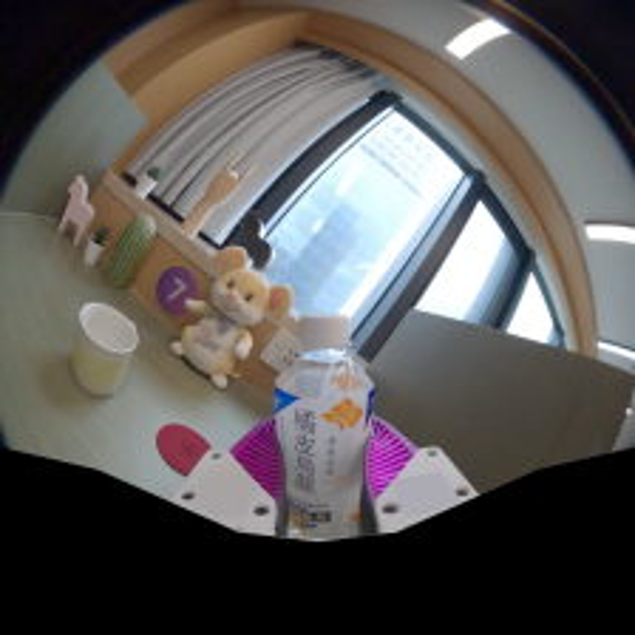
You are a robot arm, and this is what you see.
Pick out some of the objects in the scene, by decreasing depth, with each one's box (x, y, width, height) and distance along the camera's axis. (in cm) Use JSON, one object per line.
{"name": "wooden hand figurine", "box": [181, 153, 74, 85], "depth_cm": 59.6}
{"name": "white power socket", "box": [261, 329, 39, 42], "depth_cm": 58.1}
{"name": "purple round sign", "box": [156, 266, 42, 49], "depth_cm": 52.3}
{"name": "small potted plant", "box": [133, 167, 29, 31], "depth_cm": 48.1}
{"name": "plush mouse toy", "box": [170, 247, 122, 141], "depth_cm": 45.8}
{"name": "green cactus ornament", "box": [105, 213, 51, 76], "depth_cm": 42.2}
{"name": "red coaster", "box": [156, 422, 57, 54], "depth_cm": 25.6}

